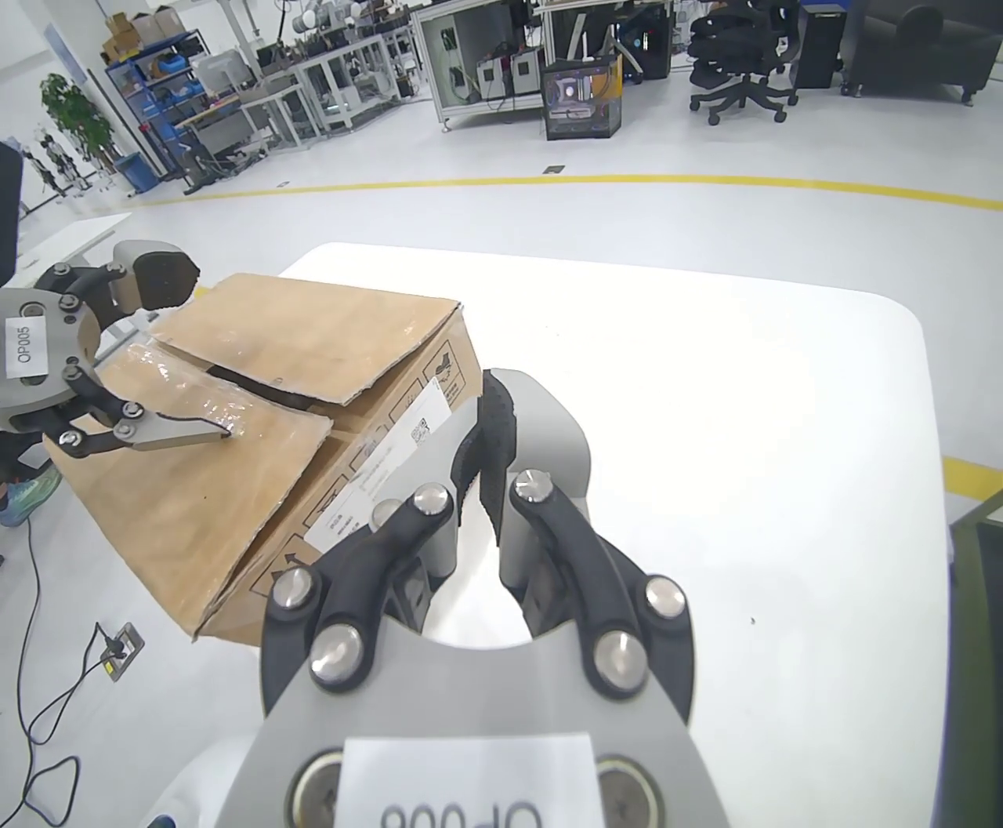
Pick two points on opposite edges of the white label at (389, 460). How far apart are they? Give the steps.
True size ≈ 13.0 cm
Edges: (318, 550), (443, 395)
Size in the image = √((443 - 318)² + (550 - 395)²) = 199 px
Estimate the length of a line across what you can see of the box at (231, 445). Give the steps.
True size ≈ 24.2 cm
Edges: (127, 564), (369, 290)
Size in the image = √((369 - 127)² + (564 - 290)²) = 366 px
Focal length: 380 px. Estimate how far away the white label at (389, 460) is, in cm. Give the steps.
Depth = focal length · true size / size in the image = 380 · 13.0 / 199 = 24.8 cm
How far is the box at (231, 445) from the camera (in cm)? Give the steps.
Depth = focal length · true size / size in the image = 380 · 24.2 / 366 = 25.1 cm
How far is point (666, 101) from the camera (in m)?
2.740
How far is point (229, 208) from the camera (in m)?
3.312
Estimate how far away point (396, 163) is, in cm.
301.4
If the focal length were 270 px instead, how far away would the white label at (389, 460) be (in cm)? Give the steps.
Depth = focal length · true size / size in the image = 270 · 13.0 / 199 = 17.6 cm
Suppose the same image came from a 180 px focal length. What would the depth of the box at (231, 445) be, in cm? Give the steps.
Depth = focal length · true size / size in the image = 180 · 24.2 / 366 = 11.9 cm
